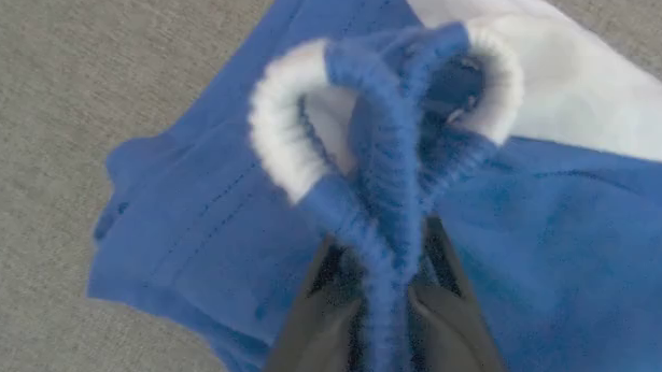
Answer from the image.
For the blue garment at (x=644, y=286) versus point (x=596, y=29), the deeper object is point (x=596, y=29).
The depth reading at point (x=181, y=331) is 17 cm.
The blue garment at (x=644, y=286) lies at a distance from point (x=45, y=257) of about 17 cm.
